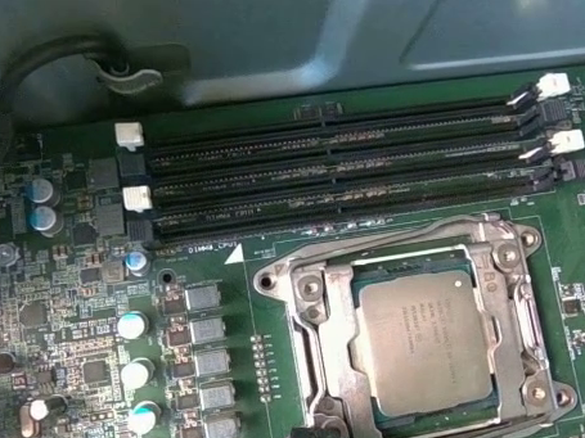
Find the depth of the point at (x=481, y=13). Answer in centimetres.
15.5 centimetres.
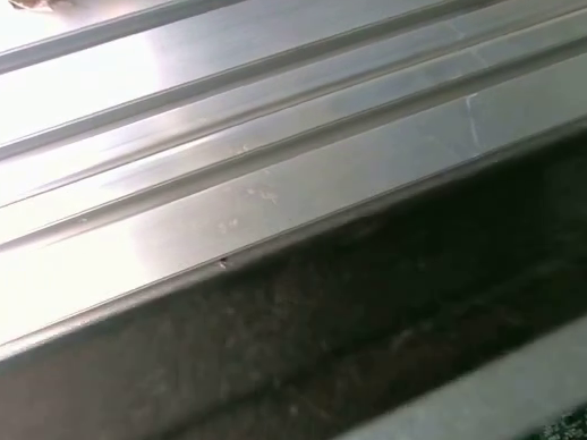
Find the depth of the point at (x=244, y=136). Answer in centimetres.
21.2 centimetres.
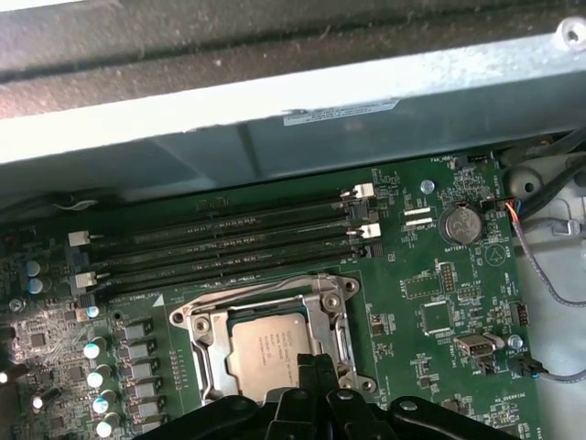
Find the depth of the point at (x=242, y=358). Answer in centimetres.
18.8 centimetres.
